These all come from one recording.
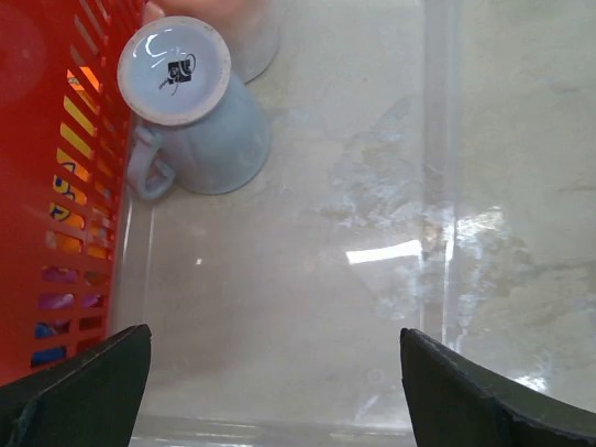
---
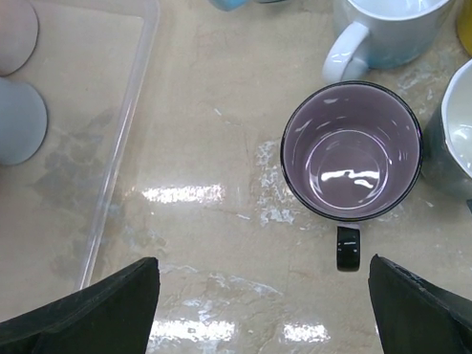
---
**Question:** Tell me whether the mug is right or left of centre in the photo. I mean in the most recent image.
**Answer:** right

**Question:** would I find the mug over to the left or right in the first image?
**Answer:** left

